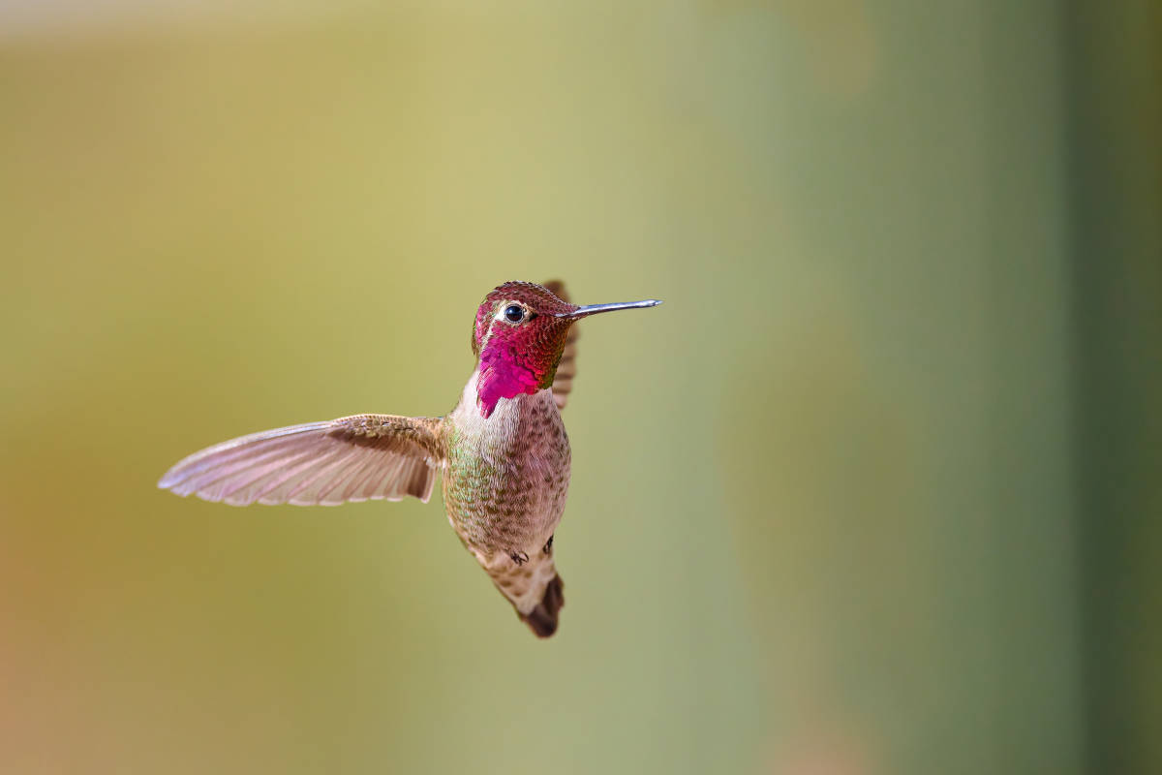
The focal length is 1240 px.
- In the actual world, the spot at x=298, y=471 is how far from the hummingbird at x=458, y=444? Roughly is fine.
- 4 cm.
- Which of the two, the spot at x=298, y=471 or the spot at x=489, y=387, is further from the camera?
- The spot at x=298, y=471.
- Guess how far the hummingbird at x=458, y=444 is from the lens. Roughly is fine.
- 21 cm.
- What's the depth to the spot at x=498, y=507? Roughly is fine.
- 20 cm.
